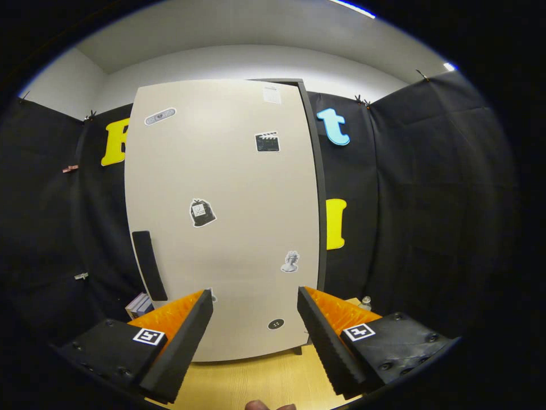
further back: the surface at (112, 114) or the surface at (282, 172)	The surface at (112, 114).
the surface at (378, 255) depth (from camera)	98.4 centimeters.
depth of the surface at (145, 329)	6.0 centimeters.
